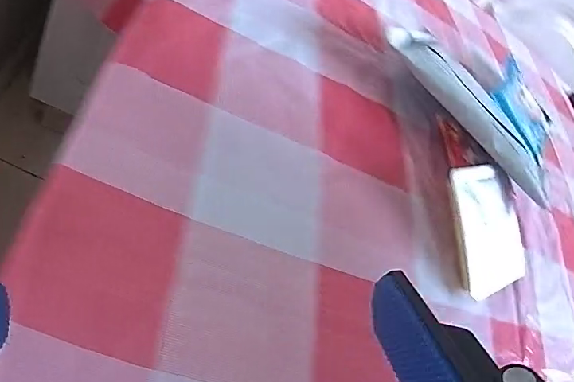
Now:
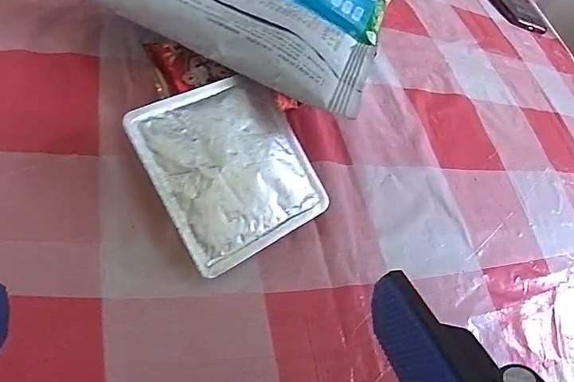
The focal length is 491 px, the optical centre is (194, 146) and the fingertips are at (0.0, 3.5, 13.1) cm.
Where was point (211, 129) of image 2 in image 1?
[487, 201]
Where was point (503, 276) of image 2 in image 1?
out of view
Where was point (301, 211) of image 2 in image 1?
[514, 271]
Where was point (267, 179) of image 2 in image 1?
[505, 244]
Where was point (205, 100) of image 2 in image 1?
[487, 180]
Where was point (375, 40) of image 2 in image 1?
[541, 164]
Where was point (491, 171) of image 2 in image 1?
out of view
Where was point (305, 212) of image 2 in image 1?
[516, 275]
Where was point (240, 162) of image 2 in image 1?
[497, 228]
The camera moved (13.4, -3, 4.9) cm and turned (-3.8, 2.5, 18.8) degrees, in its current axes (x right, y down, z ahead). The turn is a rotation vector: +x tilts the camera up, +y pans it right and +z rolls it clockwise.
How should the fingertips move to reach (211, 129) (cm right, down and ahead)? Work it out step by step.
In image 1: (487, 201)
Lens distortion: too large to triangulate
Depth by eye ≈ 17.9 cm
Right of the camera = (x - centre x) × depth / focal length = (211 - 194) × 17.9 / 491 = 0.6 cm
Down from the camera = (y - centre y) × depth / focal length = (129 - 146) × 17.9 / 491 = -0.6 cm
From the fingertips = (right, down, depth) - fingertips = (0.6, -0.6, 17.9) - (0.0, 3.5, 13.1) = (0.6, -4.1, 4.8) cm
Between the fingers? no
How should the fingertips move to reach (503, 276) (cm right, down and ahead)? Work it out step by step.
In image 1: out of view, so can't triangulate
Depth by eye ≈ 19.3 cm
Right of the camera ≈ 14.7 cm
Down from the camera ≈ 6.2 cm
From the fingertips = (right, down, depth) - fingertips = (14.7, 6.2, 19.3) - (0.0, 3.5, 13.1) = (14.7, 2.7, 6.2) cm
Between the fingers? no
